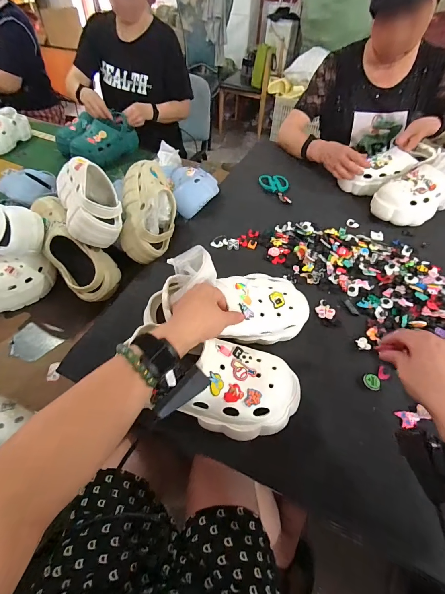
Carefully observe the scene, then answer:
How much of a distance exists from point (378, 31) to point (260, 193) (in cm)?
52.4

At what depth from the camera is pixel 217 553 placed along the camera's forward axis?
0.463 metres

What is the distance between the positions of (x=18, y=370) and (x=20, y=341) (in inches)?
2.39

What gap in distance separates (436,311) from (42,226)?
2.662 feet

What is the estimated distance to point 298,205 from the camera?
2.642ft

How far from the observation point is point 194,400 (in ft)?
1.307

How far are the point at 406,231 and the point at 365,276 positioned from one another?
0.222m

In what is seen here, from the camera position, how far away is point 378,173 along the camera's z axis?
2.612 ft

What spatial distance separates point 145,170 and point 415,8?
73.6 centimetres

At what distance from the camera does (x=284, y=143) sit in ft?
3.378

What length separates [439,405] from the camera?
0.329 m

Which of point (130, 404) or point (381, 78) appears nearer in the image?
point (130, 404)

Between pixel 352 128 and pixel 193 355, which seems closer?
pixel 193 355

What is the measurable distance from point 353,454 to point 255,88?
253.3 centimetres

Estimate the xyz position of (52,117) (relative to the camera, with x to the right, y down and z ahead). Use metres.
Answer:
(-0.958, -1.011, 1.642)

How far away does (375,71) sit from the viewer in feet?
3.005

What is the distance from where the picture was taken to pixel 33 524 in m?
0.238

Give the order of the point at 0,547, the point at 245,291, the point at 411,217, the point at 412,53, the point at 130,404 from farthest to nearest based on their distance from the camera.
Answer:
the point at 412,53
the point at 411,217
the point at 245,291
the point at 130,404
the point at 0,547

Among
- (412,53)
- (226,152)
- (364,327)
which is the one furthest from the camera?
(226,152)

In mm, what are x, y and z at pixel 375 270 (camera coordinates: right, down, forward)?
(327, -57, 645)

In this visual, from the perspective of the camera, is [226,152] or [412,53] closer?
[412,53]

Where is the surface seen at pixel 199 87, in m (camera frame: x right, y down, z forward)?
(-0.111, -1.003, 1.409)

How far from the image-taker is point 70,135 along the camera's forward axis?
1.054 meters
